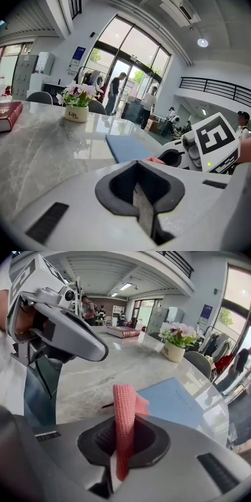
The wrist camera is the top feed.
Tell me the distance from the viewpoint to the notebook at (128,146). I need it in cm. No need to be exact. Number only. 30
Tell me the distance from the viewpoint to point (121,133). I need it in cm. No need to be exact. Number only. 40
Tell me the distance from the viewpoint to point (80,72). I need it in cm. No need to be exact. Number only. 205
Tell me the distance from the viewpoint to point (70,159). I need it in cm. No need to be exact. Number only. 16
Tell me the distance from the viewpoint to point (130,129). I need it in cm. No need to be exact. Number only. 50
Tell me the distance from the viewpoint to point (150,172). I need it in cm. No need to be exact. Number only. 7
